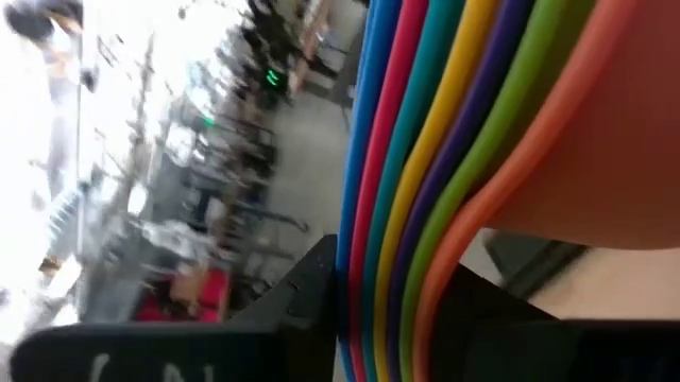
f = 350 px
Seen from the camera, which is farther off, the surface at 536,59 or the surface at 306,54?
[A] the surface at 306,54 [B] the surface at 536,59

A

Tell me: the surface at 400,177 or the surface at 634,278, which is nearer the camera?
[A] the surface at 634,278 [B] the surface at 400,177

B

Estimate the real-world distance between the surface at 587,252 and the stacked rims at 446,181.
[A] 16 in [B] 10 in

B

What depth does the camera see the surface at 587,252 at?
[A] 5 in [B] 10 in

B

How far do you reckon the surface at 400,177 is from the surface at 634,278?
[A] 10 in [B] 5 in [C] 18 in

A

